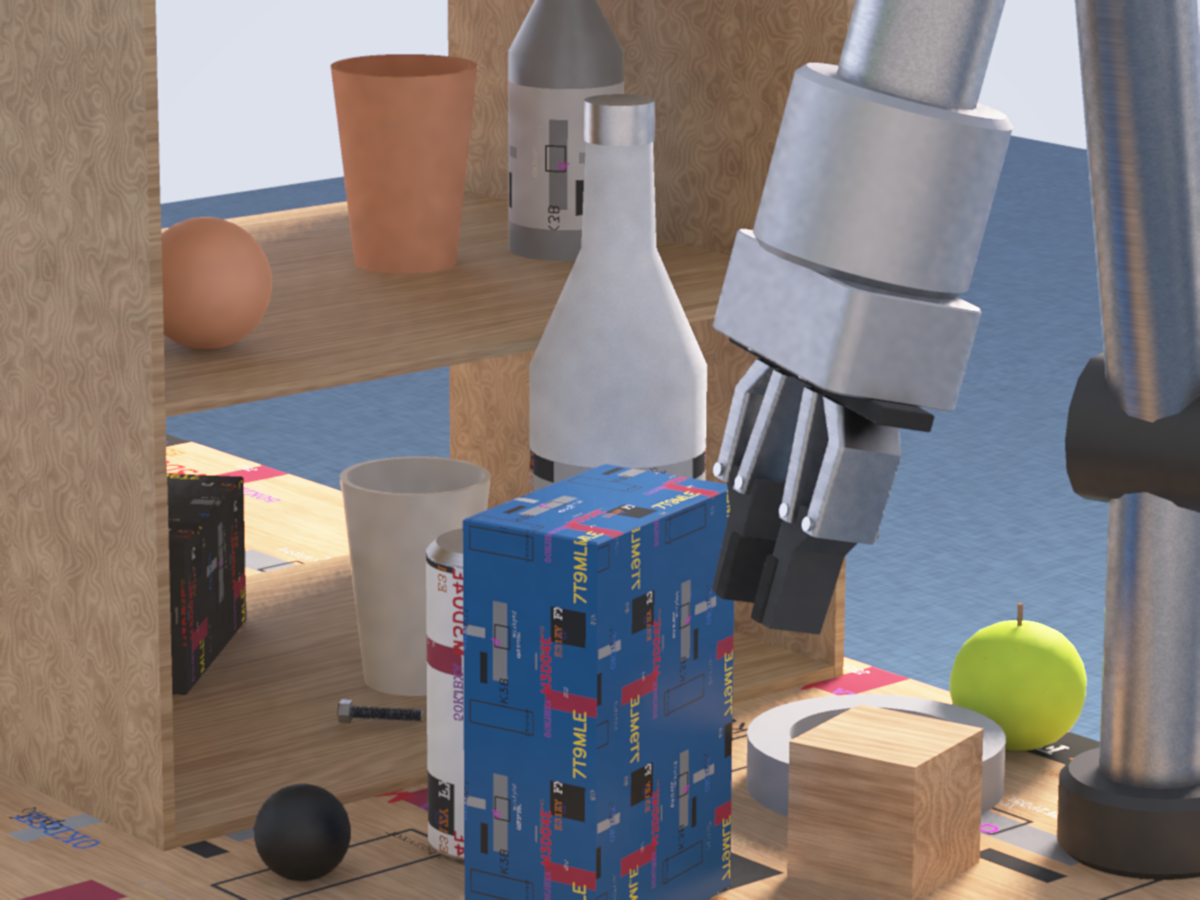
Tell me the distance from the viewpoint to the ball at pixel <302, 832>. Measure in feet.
5.4 feet
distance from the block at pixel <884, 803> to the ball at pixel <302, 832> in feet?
0.8 feet
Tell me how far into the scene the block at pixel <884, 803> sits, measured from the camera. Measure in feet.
5.4 feet
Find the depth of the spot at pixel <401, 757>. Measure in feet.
5.9 feet
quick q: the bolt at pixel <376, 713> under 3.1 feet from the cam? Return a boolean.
false
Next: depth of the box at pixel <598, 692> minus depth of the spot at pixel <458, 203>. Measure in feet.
-1.2 feet
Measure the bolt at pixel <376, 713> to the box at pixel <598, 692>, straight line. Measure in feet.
1.0 feet
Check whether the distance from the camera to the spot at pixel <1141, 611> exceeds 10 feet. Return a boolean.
false
